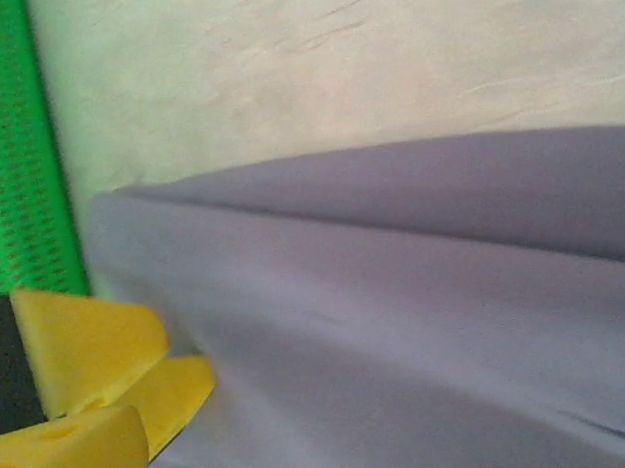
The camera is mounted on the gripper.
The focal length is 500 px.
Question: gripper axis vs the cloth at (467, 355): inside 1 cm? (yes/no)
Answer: no

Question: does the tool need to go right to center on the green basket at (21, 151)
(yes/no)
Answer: no

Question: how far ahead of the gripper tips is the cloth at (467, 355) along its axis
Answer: roughly 4.0 cm

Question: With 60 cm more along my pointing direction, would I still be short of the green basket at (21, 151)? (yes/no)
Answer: no

